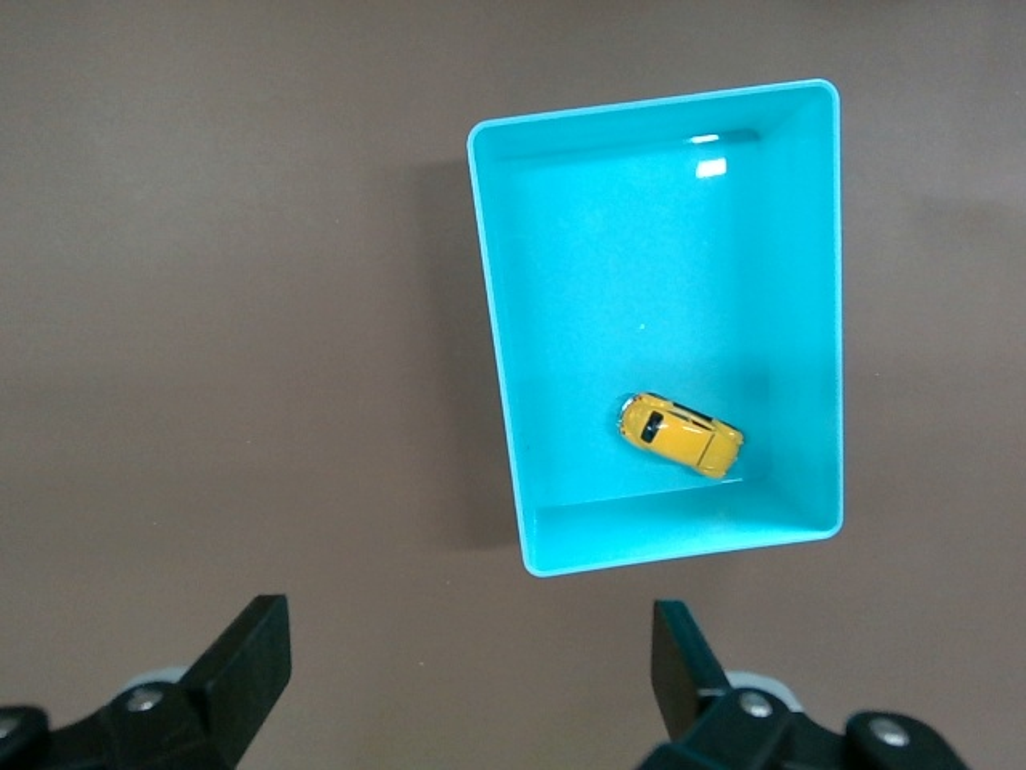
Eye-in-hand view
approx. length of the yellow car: 10 cm
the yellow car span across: 4 cm
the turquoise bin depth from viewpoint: 51 cm
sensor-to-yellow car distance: 51 cm
